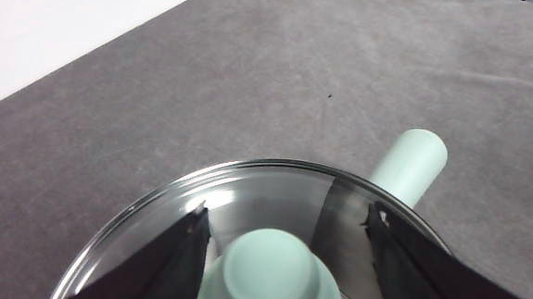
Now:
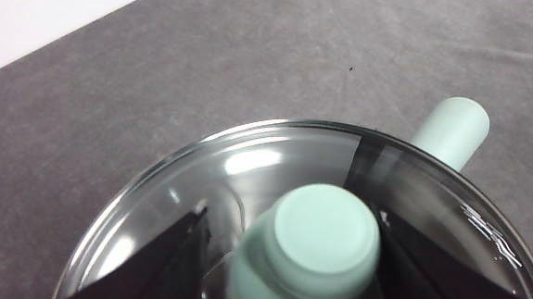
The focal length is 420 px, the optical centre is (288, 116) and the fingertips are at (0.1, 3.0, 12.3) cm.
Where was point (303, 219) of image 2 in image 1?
[249, 263]
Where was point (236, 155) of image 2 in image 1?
[206, 194]
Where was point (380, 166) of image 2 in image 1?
[343, 201]
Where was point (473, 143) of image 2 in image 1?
[429, 173]
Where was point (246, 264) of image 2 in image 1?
out of view
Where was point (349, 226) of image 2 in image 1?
[288, 269]
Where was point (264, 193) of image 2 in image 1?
[235, 228]
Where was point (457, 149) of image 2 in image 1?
[414, 180]
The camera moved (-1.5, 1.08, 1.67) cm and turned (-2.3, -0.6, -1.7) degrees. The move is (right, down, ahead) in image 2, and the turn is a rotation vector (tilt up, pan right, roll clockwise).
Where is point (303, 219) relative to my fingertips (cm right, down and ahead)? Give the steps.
In image 1: (249, 263)
Lens distortion: small
Corrected for the turn = (249, 263) rotated by (2.3, 0.6, 1.7) degrees = (250, 243)
Parallax in x = 250 − 303 = -53 px
Pixels from centre = 250 − 288 = -38 px
Depth = (focal length × move right − pixels from centre × move ahead) ÷ parallax = (420 × (-1.5) − (-38) × 1.67) ÷ (-53) = (-630 − (-63.46)) ÷ (-53) = -566.54 ÷ (-53) = 10.7 cm
Right of the camera = (x − centre x) × depth ÷ focal length = (303 − 288) × 10.7 ÷ 420 = 0.4 cm
Down from the camera = (y − centre y) × depth ÷ focal length = (219 − 116) × 10.7 ÷ 420 = 2.6 cm
Offset = (right, down, depth) − fingertips = (0.4, 2.6, 10.7) − (0.1, 3.0, 12.3) = (0.3, -0.4, -1.6) cm
Between the fingers? yes
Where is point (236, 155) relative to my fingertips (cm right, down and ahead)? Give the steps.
In image 1: (206, 194)
Lens distortion: small
Corrected for the turn = (206, 194) rotated by (2.3, 0.6, 1.7) degrees = (209, 174)
Parallax in x = 209 − 236 = -27 px
Pixels from centre = 209 − 288 = -79 px
Depth = (focal length × move right − pixels from centre × move ahead) ÷ parallax = (420 × (-1.5) − (-79) × 1.67) ÷ (-27) = (-630 − (-131.93)) ÷ (-27) = -498.07 ÷ (-27) = 18.4 cm
Right of the camera = (x − centre x) × depth ÷ focal length = (236 − 288) × 18.4 ÷ 420 = -2.3 cm
Down from the camera = (y − centre y) × depth ÷ focal length = (155 − 116) × 18.4 ÷ 420 = 1.7 cm
Offset = (right, down, depth) − fingertips = (-2.3, 1.7, 18.4) − (0.1, 3.0, 12.3) = (-2.4, -1.3, 6.1) cm
Between the fingers? no
